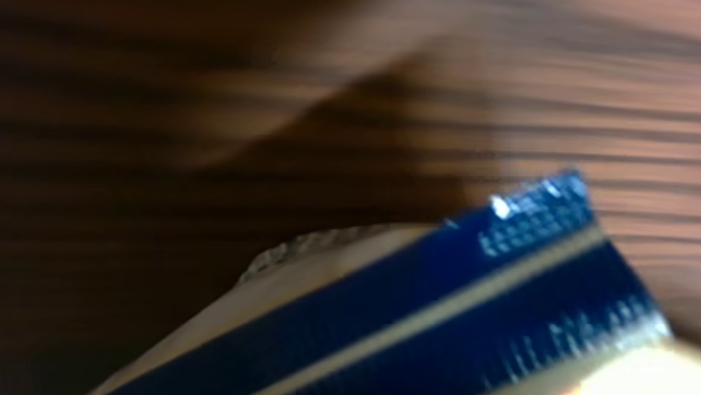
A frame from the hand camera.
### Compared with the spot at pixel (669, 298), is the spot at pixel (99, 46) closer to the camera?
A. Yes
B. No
A. Yes

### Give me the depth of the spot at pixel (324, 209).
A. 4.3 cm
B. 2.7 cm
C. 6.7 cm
C. 6.7 cm

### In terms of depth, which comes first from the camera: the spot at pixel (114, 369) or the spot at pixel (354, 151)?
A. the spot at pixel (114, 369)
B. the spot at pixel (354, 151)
B. the spot at pixel (354, 151)

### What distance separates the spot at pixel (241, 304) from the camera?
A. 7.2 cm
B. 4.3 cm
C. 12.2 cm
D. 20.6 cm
A. 7.2 cm

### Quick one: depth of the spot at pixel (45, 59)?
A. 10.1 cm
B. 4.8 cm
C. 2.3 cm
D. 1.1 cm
B. 4.8 cm

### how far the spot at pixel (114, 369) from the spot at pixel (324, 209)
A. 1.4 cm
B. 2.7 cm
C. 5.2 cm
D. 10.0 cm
C. 5.2 cm

